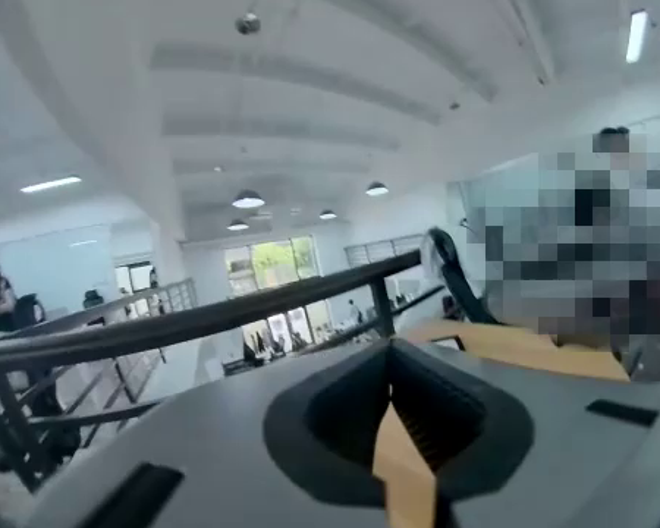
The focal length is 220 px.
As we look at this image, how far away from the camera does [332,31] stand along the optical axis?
5.813 feet

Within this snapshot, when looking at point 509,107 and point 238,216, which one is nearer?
point 509,107

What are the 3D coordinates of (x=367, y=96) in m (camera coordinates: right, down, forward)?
(0.503, -2.782, 2.999)

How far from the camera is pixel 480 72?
2.242 meters

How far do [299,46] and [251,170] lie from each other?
9.991 feet

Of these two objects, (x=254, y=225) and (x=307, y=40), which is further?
(x=254, y=225)

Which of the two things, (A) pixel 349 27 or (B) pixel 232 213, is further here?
(B) pixel 232 213

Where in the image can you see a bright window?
(275, 266)

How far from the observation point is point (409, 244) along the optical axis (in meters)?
5.459

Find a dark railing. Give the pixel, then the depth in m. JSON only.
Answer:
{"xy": [210, 321], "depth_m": 0.623}

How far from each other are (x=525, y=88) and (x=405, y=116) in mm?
2443

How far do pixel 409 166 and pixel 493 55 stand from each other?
3.255 meters

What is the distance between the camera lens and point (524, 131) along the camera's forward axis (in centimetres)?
254.4

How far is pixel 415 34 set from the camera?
67.14 inches

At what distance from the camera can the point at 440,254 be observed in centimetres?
82.0

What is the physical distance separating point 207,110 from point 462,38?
155.53 inches

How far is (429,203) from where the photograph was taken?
5.008 m

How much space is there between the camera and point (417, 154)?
4693mm

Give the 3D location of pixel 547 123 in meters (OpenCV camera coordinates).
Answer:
(3.650, -2.349, 2.120)

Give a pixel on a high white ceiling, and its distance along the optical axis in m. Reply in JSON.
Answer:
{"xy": [357, 46], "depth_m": 2.011}
